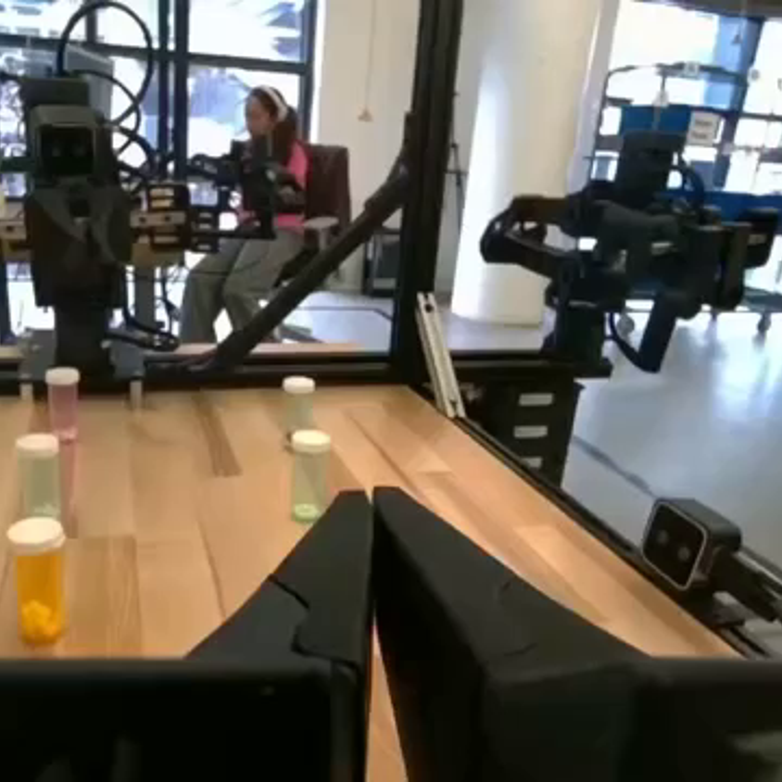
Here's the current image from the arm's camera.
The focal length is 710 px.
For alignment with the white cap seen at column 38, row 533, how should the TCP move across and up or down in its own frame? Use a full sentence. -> Move the gripper 14.3 cm to the left and 12.7 cm down.
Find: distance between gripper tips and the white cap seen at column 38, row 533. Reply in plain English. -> Distance from the fingertips to the white cap seen at column 38, row 533: 28.3 cm.
